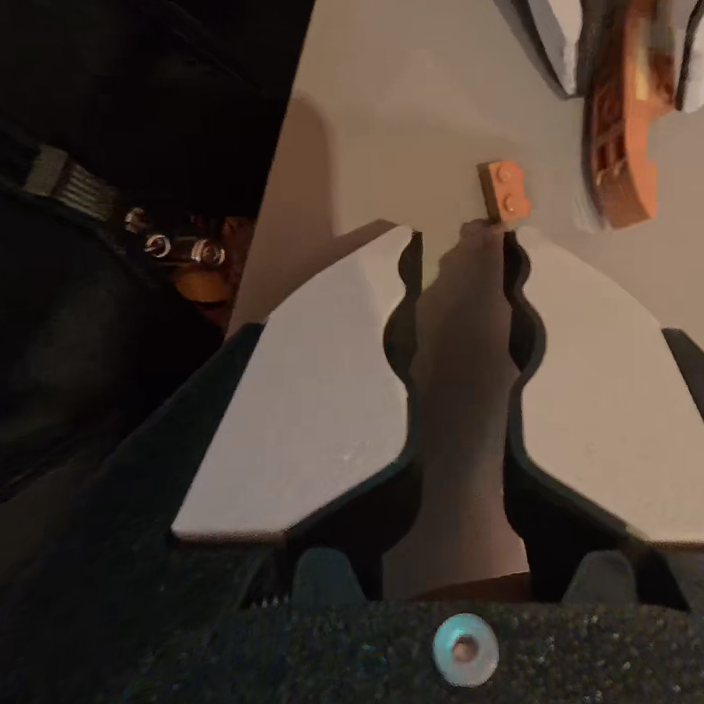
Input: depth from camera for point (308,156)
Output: 0.14 m
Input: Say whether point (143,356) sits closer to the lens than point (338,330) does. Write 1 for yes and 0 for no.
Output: 0
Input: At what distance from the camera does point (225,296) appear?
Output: 0.17 m
